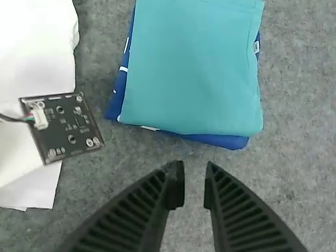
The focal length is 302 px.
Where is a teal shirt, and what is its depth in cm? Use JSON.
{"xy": [194, 60], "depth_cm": 31.2}
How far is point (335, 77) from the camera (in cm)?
45.3
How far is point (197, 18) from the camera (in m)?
0.33
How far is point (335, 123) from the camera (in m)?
0.43
